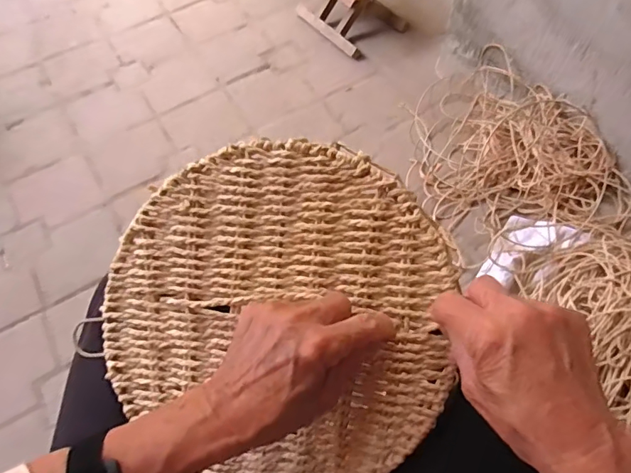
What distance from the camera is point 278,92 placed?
139.0 centimetres

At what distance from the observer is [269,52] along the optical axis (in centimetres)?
150.1

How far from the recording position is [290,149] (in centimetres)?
37.8

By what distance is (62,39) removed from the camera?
1.598 m

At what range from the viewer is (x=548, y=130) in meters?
1.129

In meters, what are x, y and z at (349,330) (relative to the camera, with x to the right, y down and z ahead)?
(0.024, 0.062, 0.313)

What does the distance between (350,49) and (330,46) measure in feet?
0.234

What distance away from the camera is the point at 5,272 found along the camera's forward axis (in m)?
1.162

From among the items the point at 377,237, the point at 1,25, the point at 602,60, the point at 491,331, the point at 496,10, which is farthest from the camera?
the point at 1,25

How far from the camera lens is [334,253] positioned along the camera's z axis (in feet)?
1.213

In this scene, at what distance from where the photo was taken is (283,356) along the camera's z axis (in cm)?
30.3

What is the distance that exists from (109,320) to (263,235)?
5.82 inches

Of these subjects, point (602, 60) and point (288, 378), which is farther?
point (602, 60)

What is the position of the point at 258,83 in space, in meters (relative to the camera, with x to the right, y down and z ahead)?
(-0.161, -0.444, 1.425)

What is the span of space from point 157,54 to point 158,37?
3.48 inches

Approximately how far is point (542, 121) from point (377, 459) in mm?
1047

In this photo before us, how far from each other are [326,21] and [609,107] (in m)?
0.875

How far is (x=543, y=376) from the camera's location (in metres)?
0.251

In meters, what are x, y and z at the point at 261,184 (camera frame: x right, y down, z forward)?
(-0.041, -0.040, 0.381)

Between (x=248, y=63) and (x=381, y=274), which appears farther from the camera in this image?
(x=248, y=63)

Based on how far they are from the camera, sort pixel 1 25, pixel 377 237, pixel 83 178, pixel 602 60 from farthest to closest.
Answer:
pixel 1 25
pixel 83 178
pixel 602 60
pixel 377 237

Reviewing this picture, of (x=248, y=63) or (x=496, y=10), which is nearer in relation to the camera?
(x=496, y=10)

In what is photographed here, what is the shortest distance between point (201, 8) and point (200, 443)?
1.620 meters
